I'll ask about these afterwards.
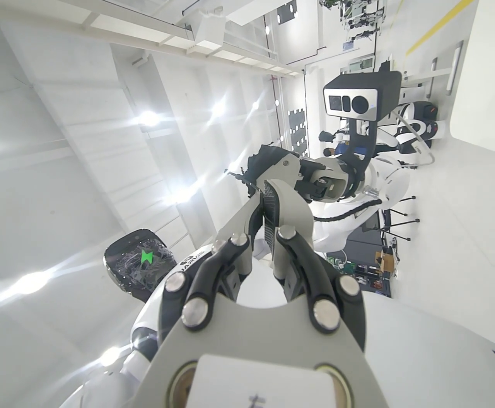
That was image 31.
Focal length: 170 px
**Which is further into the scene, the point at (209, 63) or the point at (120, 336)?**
the point at (209, 63)

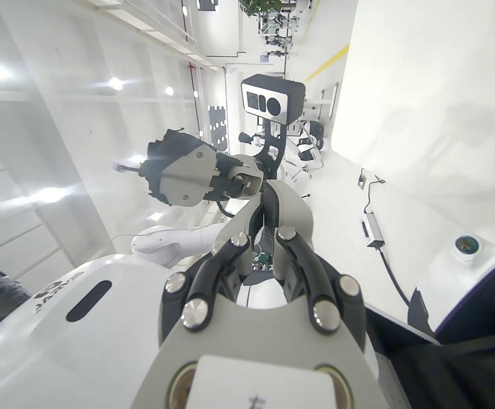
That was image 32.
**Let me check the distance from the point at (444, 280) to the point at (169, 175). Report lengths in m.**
0.80 m

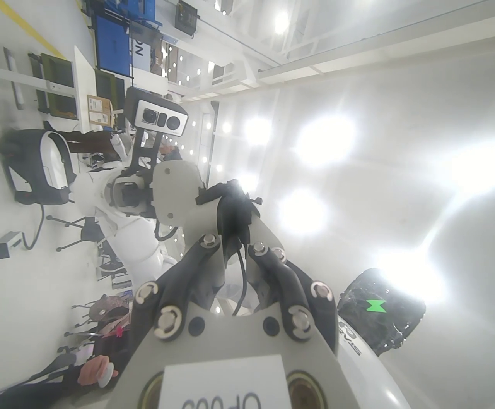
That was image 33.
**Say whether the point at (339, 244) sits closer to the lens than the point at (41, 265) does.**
no

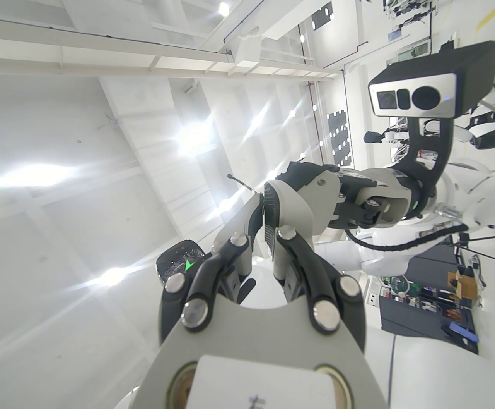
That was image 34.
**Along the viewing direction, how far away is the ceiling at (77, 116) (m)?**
2.17 m

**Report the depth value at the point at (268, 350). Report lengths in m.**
0.05 m

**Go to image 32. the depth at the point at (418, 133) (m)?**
0.27 m

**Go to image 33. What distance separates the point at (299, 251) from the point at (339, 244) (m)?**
0.96 m

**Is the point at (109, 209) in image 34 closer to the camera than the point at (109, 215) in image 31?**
yes

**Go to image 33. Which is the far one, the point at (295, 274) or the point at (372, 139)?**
the point at (372, 139)

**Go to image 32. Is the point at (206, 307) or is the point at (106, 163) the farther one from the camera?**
the point at (106, 163)

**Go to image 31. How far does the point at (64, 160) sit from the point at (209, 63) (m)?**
3.22 m

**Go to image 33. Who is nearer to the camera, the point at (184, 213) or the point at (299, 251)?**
the point at (184, 213)

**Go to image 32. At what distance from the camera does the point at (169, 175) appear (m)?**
0.15 m

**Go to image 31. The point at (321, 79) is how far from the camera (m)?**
6.22 m

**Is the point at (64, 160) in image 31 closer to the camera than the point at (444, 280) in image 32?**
no

